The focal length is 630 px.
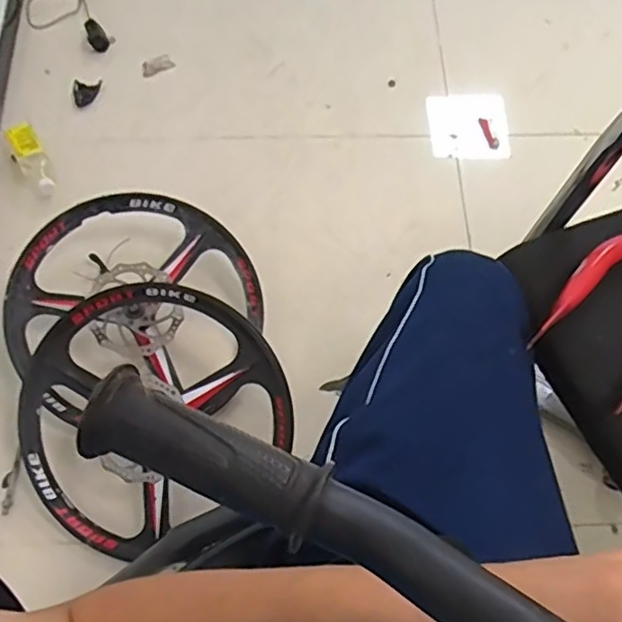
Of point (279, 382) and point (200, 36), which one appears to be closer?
point (279, 382)

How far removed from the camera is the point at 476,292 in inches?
22.61

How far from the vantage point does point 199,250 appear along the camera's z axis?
110.8 cm

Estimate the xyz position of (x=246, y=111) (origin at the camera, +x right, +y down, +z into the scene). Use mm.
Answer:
(-134, -413, 1395)

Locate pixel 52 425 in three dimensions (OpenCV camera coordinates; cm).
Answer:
(-42.5, 19.0, 102.9)

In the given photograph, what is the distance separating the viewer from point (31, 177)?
4.233ft

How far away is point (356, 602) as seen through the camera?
0.786 feet

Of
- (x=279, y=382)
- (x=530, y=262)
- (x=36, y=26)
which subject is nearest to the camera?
(x=530, y=262)

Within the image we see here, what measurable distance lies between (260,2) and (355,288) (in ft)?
2.41

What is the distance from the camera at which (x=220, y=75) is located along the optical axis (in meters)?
1.45

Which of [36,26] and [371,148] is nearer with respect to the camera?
[371,148]

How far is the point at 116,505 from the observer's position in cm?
101.1

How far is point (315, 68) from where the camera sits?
4.705ft

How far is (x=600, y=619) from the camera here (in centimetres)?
18.9

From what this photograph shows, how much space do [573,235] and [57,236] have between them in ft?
2.71

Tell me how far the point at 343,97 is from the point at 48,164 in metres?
0.62

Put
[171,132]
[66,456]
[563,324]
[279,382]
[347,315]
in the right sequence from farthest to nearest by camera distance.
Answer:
1. [171,132]
2. [347,315]
3. [66,456]
4. [279,382]
5. [563,324]

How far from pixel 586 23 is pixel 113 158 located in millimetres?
1166

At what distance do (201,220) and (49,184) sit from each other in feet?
1.22

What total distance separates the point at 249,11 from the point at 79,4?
1.316 feet

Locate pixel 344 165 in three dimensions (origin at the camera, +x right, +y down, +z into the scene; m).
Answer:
(0.067, -0.281, 1.291)

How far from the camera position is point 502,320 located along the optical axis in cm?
56.1

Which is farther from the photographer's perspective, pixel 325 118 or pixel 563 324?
pixel 325 118
